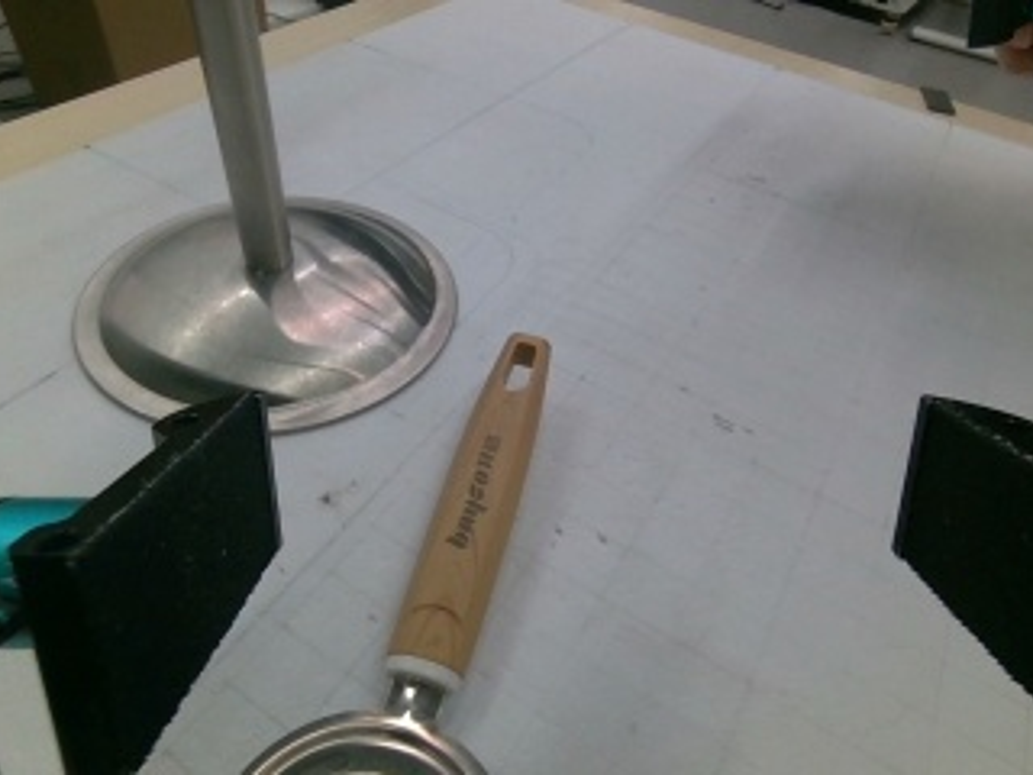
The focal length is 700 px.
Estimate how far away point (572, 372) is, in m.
0.279
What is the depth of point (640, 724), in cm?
18.7
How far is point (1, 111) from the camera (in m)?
1.613
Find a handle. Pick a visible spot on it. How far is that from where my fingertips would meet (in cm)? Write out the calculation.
Where the fingertips would meet: pixel (576, 434), depth ≈ 11.4 cm
Handle: pixel (437, 628), depth ≈ 18.3 cm
Forward = object depth - fingertip depth = 18.3 - 11.4 = 6.9 cm
Right of the fingertips ≈ -3.0 cm
Down from the fingertips ≈ 5.5 cm
Distance = sqrt(forward^2 + right^2 + down^2) = sqrt(6.9^2 + (-3.0)^2 + 5.5^2) = 9.3 cm
